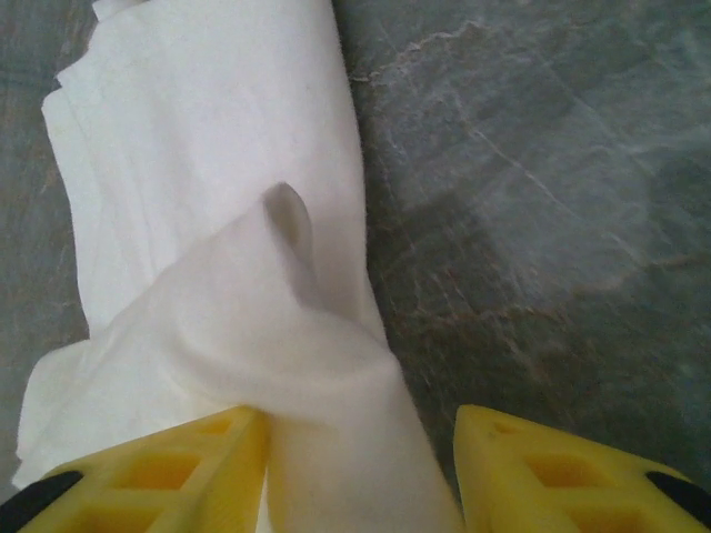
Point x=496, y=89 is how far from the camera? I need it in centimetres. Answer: About 9.9 centimetres.
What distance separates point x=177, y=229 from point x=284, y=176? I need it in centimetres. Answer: Close to 6.1 centimetres.
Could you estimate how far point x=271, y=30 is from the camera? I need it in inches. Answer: It's about 4.9 inches away.
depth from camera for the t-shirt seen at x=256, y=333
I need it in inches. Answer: It's roughly 3.9 inches from the lens.
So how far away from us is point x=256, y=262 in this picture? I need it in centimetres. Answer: Approximately 10.4 centimetres.
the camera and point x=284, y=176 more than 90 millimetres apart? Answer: yes
